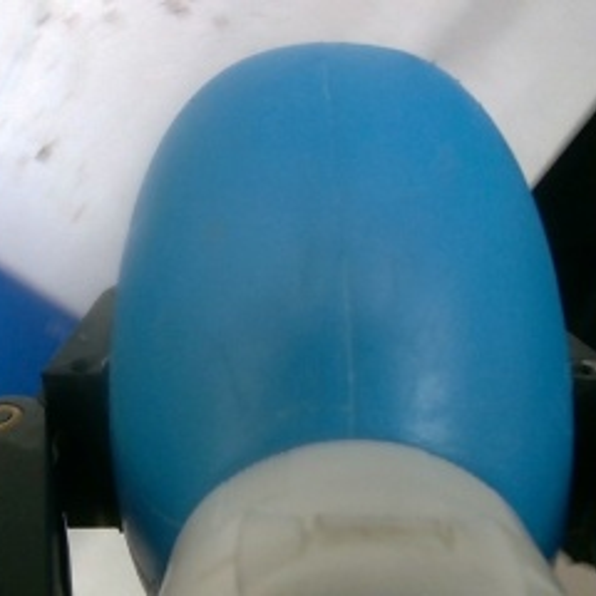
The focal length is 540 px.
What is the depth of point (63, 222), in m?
0.337
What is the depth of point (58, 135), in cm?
32.4
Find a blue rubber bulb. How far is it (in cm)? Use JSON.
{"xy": [341, 311], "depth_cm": 6.4}
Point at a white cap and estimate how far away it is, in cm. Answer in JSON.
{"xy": [351, 517], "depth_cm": 5.1}
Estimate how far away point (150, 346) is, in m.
0.070
